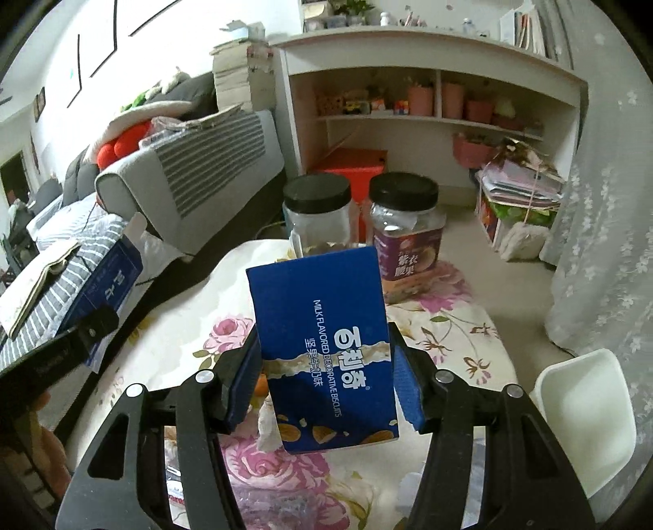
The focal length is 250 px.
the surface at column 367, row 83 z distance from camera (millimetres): 834
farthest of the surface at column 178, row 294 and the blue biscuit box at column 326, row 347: surface at column 178, row 294
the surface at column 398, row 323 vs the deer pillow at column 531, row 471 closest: no deer pillow visible
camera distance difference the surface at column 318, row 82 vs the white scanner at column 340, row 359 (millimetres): no white scanner in this image
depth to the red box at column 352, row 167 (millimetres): 813
